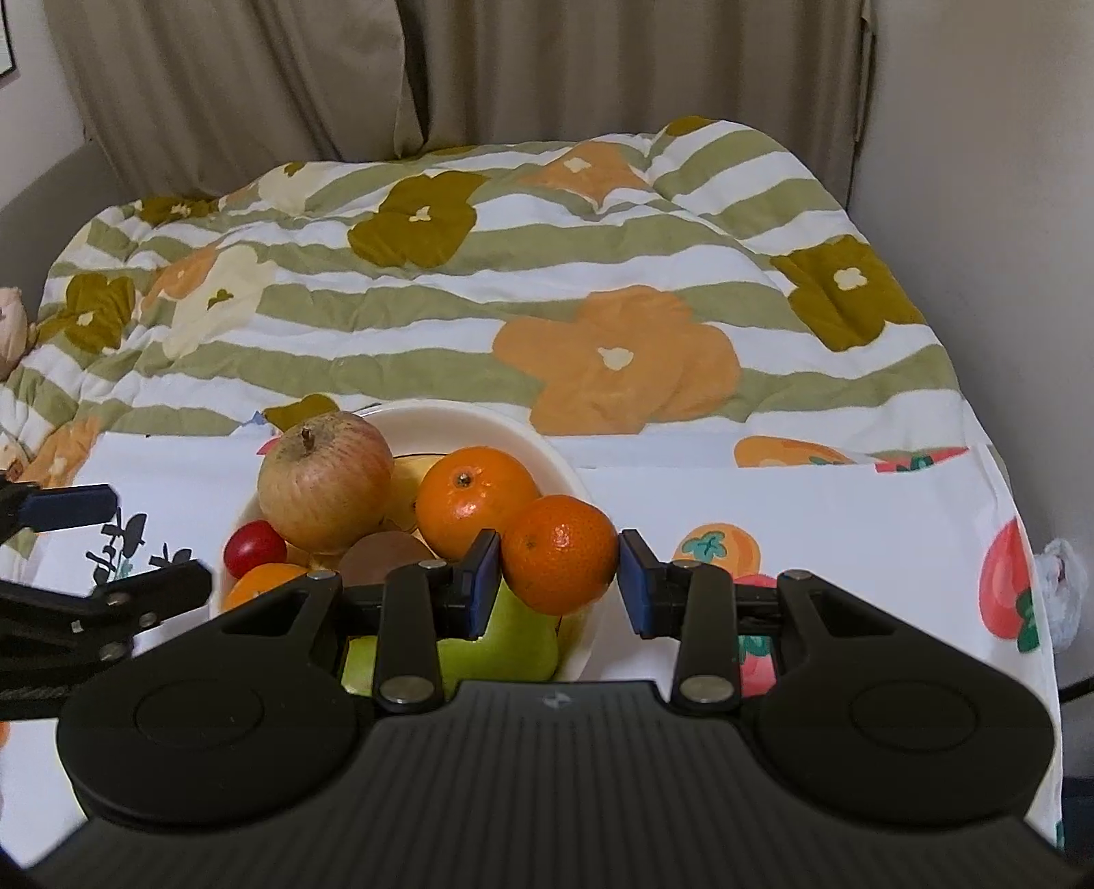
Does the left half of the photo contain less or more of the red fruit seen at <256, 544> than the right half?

More

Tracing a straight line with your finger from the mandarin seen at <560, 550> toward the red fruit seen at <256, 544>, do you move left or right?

Left

